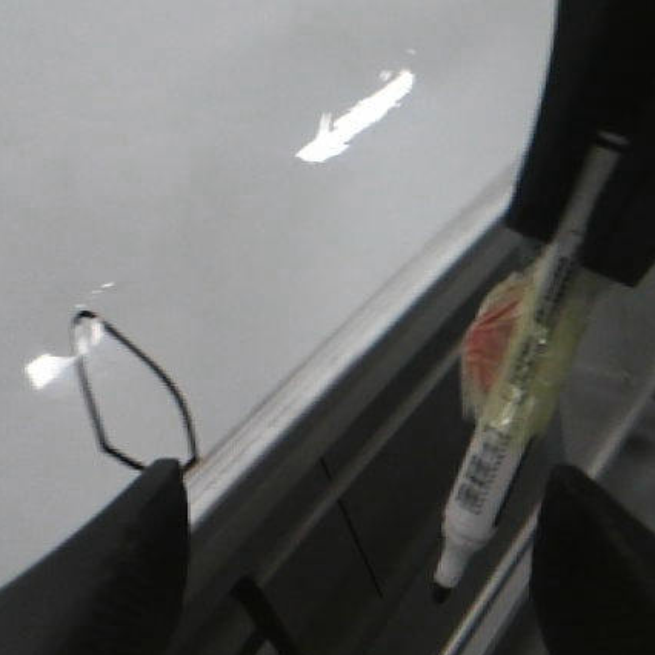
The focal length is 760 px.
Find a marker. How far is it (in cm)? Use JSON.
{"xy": [558, 299], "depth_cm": 18.2}
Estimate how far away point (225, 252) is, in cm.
34.5
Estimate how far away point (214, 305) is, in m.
0.337
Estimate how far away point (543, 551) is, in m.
0.106
